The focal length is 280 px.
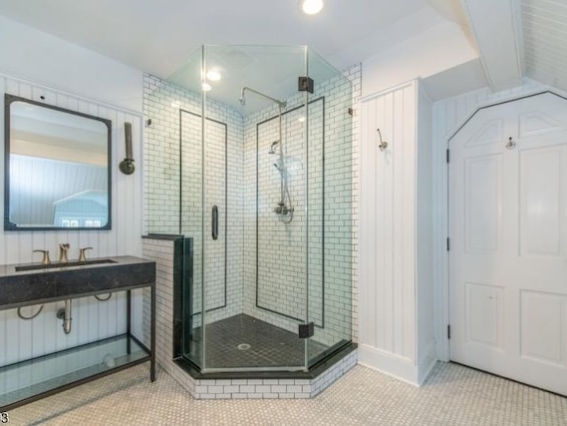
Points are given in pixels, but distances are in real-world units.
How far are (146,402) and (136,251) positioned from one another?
1.28 m

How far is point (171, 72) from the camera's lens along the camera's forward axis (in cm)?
266

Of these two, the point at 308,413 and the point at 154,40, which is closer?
the point at 308,413

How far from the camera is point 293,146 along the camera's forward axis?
2736mm

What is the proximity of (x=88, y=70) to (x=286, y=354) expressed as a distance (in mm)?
2883

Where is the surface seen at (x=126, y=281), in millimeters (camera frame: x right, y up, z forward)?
(-1126, -491, 1967)

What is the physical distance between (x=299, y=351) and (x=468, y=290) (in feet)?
4.88

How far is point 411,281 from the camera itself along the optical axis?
2198 millimetres

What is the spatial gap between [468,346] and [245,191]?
252 cm

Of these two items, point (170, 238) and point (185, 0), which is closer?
point (185, 0)

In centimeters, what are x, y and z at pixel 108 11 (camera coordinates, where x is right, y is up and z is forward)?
(-122, 140, 191)

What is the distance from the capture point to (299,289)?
2.66 meters

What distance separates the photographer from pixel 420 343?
86.8 inches

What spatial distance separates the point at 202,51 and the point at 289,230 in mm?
1708

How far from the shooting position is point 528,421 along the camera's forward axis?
1.74 m

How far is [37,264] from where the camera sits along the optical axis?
197 centimetres

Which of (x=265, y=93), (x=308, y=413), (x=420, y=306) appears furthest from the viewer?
(x=265, y=93)

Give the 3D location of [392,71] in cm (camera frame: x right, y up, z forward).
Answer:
(87, 114, 230)

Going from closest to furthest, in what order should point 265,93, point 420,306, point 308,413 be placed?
point 308,413 < point 420,306 < point 265,93

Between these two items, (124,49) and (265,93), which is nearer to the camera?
(124,49)

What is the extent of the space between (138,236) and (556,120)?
344cm

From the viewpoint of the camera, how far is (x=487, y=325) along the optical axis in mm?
2295

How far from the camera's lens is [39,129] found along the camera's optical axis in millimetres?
2072
